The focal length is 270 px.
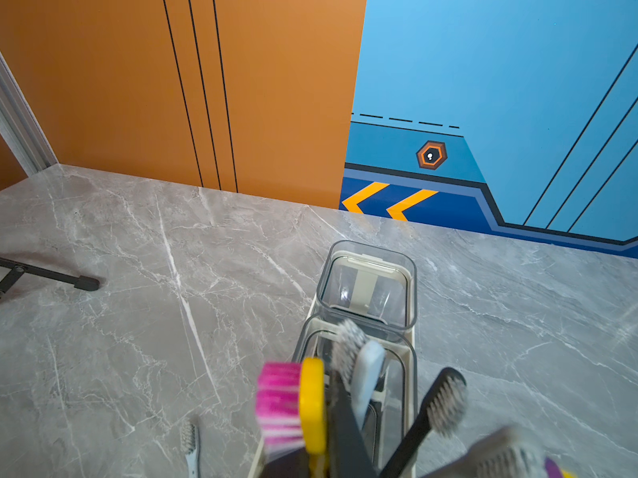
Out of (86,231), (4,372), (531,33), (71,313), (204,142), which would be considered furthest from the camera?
(204,142)

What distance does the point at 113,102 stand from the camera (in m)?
0.457

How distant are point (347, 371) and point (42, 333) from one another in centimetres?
35.8

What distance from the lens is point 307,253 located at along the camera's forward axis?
39.9cm

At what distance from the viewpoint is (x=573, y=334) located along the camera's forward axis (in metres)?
0.332

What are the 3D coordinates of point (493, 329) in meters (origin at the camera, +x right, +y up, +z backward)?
(0.211, -0.102, -0.328)

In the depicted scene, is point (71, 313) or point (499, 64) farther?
point (499, 64)

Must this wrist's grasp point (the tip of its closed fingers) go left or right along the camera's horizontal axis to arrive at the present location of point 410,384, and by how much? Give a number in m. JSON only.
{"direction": "right", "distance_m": 0.059}

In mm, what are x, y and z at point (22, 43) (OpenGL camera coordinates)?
(-479, 296, -425)

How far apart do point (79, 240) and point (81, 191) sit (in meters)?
0.143

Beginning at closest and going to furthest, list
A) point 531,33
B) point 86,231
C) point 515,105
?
point 531,33
point 515,105
point 86,231

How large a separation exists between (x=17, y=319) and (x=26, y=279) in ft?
0.195

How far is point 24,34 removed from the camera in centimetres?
41.7

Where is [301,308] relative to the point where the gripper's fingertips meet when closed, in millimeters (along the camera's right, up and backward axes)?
(-22, -29, -232)

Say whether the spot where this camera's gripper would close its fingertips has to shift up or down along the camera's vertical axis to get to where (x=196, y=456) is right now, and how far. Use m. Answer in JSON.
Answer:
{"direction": "down", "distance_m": 0.112}

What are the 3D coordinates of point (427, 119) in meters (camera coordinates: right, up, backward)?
(0.160, 0.166, -0.395)

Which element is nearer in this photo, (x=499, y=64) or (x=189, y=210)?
(x=499, y=64)

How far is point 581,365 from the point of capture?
0.996 ft

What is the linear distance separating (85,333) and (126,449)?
131mm

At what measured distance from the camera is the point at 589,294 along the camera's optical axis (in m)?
0.382

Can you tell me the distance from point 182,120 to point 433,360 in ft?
1.649

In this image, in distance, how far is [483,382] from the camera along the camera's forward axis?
0.918ft

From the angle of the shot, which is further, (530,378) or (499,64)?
(499,64)

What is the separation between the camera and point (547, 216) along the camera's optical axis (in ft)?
1.490

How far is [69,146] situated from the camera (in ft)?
1.731

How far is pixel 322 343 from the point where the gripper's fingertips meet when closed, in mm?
96

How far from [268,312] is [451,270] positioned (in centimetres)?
26.9
